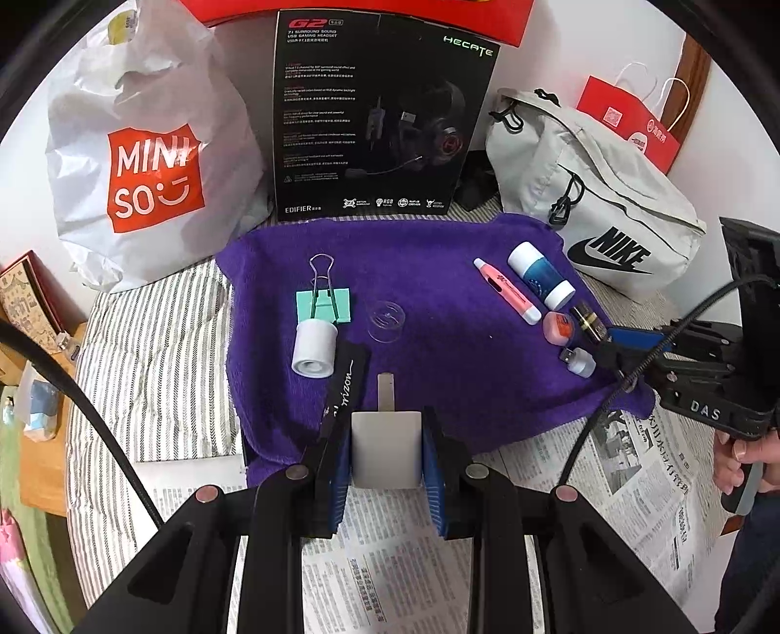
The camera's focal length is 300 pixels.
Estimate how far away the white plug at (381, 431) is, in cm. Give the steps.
Real size ≈ 2.5 cm
Edge pixels: (351, 431), (421, 431)
Size in the image = 421 − 351 = 70 px
Depth = focal length × real size / size in the image = 300 × 2.5 / 70 = 10.7 cm
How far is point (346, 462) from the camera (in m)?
0.10
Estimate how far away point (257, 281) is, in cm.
21.5
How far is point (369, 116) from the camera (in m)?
0.23
